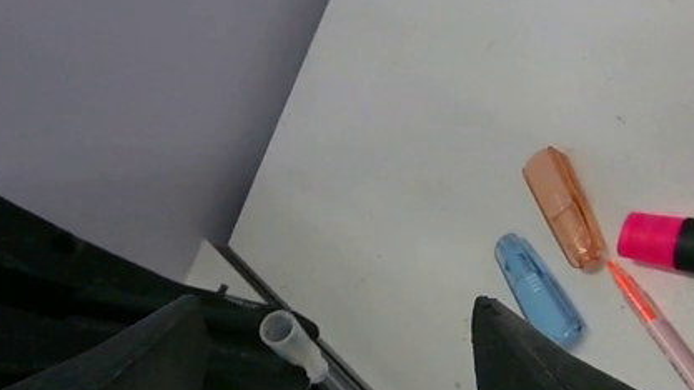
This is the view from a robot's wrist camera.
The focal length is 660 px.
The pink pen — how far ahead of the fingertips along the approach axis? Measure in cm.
7.1
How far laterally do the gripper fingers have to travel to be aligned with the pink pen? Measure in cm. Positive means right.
+16.1
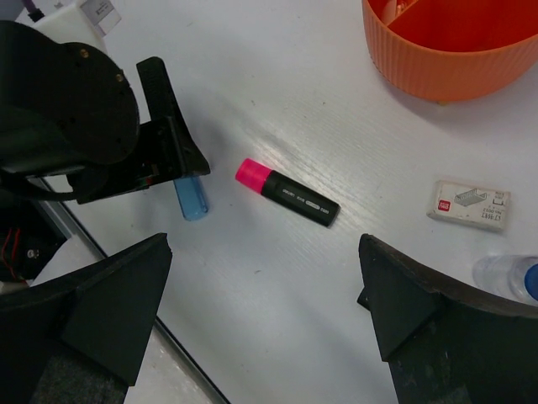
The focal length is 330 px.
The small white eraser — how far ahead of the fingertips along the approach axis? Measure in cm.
8.5
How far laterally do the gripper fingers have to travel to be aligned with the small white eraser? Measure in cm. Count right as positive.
+15.4
